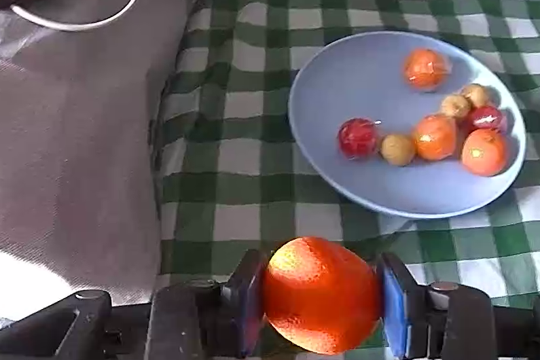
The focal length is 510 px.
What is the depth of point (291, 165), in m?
0.383
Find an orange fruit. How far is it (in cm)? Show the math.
Position in the image: (322, 295)
Edges: (266, 269), (376, 324)
Span in pixels = sqrt((376 - 266)^2 + (324 - 269)^2) = 123 px
Physical span ≈ 3.2 cm
Distance = focal length * physical span / span in pixels = 510 * 3.2 / 123 = 13.3 cm
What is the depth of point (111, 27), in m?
0.294
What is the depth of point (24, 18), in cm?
25.6
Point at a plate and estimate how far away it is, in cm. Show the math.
Position in the image: (356, 77)
Edges: (294, 82), (519, 168)
Span in pixels = sqrt((519 - 294)^2 + (168 - 82)^2) = 241 px
Physical span ≈ 19.2 cm
Distance = focal length * physical span / span in pixels = 510 * 19.2 / 241 = 40.6 cm
